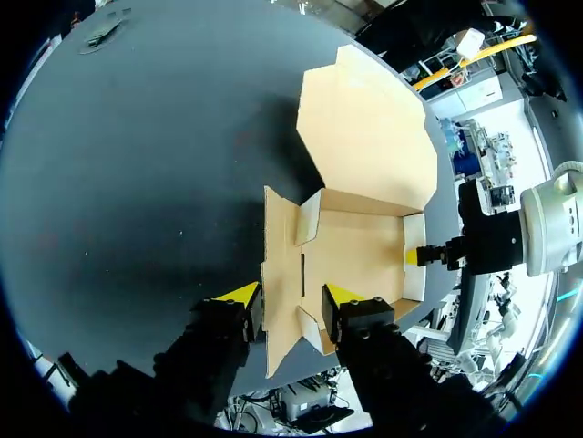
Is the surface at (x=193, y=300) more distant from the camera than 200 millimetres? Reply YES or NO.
NO
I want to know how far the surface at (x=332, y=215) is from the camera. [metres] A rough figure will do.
0.21 metres
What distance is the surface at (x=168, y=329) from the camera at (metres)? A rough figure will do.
0.12 metres
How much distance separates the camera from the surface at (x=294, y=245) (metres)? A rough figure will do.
0.17 metres
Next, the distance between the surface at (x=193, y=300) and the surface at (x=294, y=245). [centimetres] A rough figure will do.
10 centimetres
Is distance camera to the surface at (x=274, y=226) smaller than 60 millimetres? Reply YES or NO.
NO
